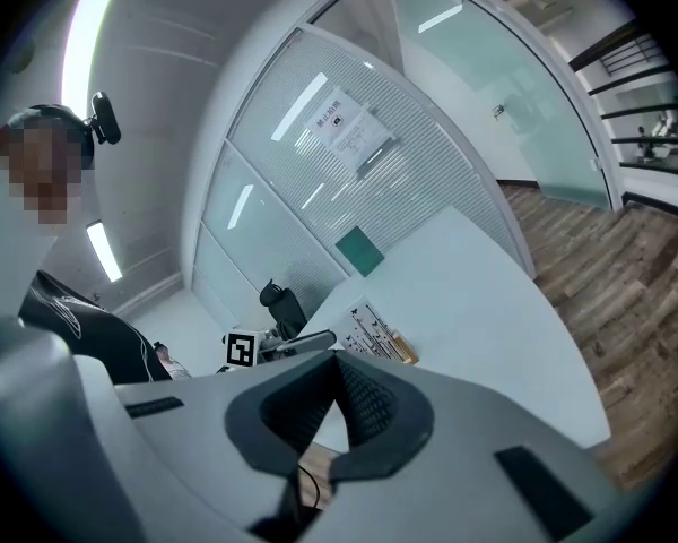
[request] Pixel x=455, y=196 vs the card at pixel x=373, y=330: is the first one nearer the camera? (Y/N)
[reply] N.
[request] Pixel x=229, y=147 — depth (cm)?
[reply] 116cm.
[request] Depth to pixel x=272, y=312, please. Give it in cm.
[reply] 153cm.
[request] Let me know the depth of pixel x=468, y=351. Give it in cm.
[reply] 20cm.
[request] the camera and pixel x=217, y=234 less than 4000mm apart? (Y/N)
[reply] Y.
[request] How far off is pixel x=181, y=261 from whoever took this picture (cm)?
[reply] 252cm.
